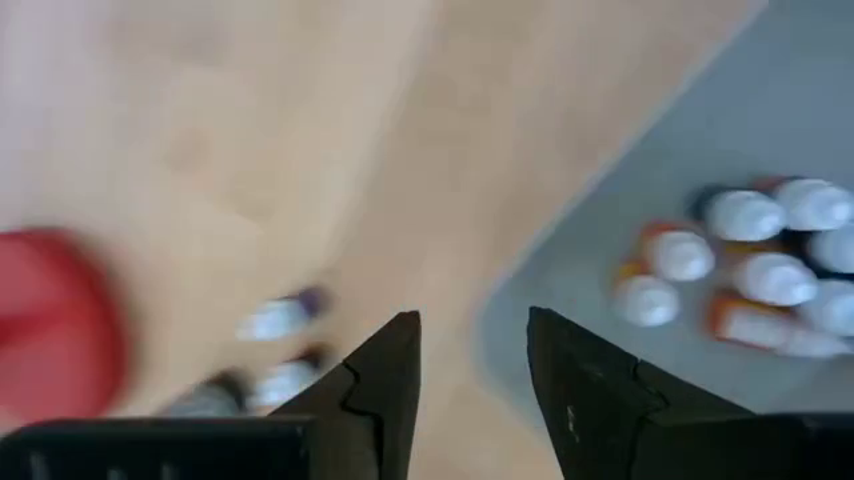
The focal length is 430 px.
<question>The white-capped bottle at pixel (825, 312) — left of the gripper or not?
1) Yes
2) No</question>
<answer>2</answer>
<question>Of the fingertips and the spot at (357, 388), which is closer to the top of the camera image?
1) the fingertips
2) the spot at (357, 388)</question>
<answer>1</answer>
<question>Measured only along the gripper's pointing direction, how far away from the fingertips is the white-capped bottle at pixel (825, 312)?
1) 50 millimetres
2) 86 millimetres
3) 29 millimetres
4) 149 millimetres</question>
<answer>1</answer>
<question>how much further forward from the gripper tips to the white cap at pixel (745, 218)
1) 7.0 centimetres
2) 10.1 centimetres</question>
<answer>1</answer>
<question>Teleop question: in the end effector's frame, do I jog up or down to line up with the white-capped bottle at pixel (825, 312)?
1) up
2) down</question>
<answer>2</answer>
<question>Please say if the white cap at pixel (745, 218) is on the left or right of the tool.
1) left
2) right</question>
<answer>2</answer>
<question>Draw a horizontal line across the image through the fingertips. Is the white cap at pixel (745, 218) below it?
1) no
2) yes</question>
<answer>1</answer>
